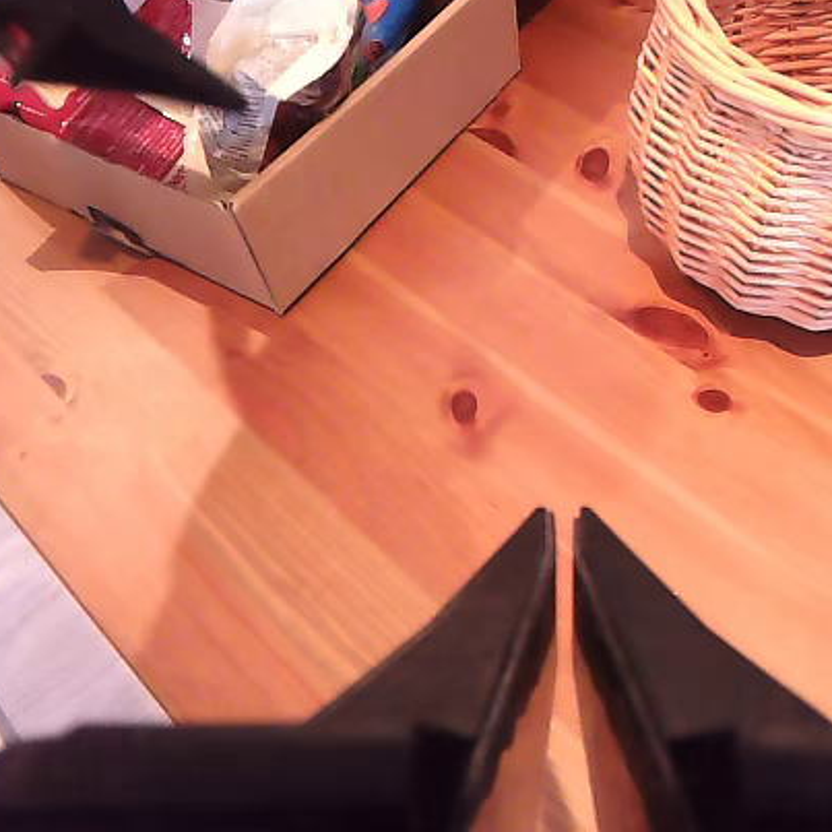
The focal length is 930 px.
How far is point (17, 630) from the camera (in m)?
0.340
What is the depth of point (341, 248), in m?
0.438
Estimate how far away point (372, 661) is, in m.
0.324
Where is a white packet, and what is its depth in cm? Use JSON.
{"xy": [283, 42], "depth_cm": 39.9}
